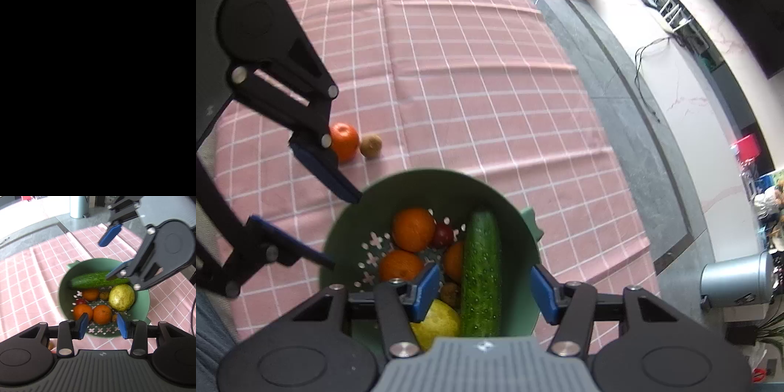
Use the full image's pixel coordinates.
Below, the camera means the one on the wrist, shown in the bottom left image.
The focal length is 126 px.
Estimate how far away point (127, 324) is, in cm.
10.7
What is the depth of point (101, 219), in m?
1.419
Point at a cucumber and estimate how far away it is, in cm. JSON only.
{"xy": [95, 280], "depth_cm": 27.2}
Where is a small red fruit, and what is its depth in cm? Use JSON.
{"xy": [81, 301], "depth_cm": 29.9}
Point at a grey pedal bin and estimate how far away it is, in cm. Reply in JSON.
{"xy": [79, 202], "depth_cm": 121.2}
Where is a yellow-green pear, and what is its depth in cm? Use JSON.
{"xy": [121, 297], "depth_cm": 27.6}
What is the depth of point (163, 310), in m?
0.330
